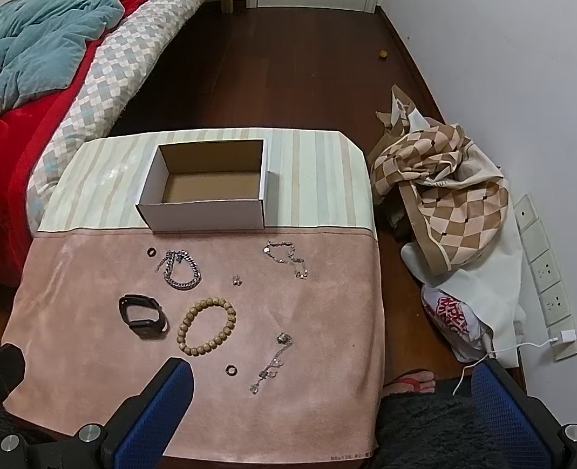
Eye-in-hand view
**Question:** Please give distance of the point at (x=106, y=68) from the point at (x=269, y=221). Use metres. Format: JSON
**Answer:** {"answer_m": 0.697}

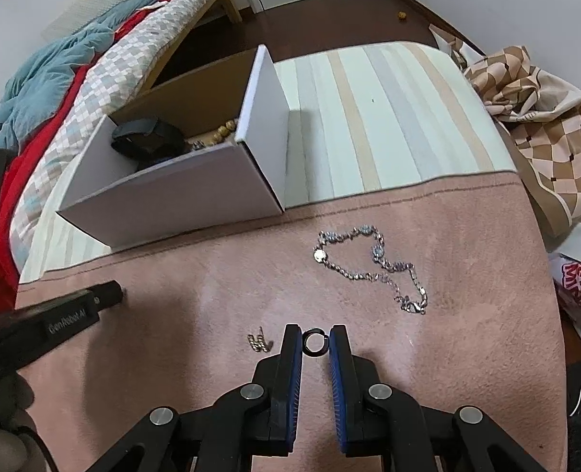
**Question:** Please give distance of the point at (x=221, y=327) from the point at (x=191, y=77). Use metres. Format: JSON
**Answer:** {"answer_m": 0.204}

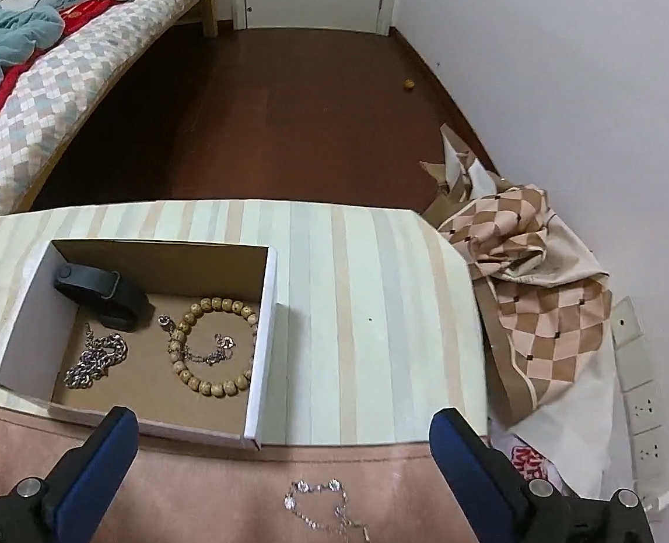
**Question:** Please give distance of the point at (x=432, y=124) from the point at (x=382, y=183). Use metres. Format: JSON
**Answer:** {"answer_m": 0.471}

